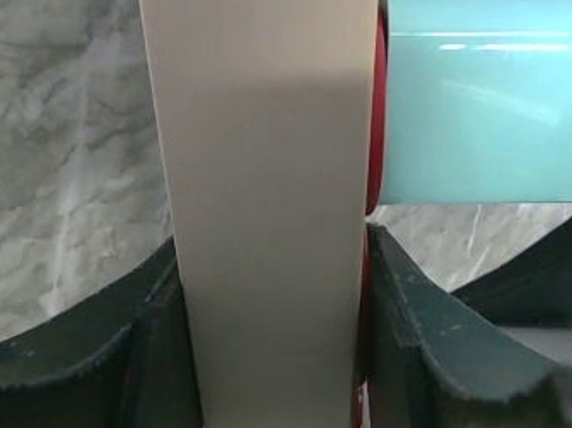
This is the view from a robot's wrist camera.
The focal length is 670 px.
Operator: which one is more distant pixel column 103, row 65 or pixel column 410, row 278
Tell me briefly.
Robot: That would be pixel column 103, row 65.
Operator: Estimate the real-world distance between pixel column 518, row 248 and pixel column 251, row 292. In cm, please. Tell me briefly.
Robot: About 25.2cm, straight-line.
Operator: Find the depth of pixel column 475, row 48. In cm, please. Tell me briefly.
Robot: Its depth is about 9.8cm.
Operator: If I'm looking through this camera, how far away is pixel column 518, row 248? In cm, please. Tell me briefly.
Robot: Pixel column 518, row 248 sits about 32.8cm away.
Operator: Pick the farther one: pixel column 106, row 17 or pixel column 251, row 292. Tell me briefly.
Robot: I'd go with pixel column 106, row 17.
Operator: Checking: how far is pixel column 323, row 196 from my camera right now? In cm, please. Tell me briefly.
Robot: Its depth is about 9.4cm.
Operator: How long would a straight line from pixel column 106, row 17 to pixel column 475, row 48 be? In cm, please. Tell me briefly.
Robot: ~9.7cm
